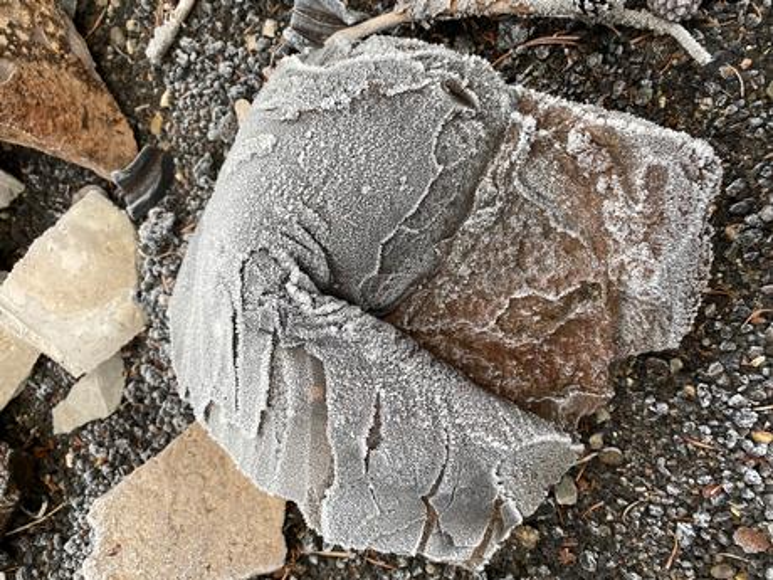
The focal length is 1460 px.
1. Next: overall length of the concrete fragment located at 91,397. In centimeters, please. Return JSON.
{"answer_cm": 4.1}
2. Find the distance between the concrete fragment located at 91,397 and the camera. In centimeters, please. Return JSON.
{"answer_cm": 63.8}
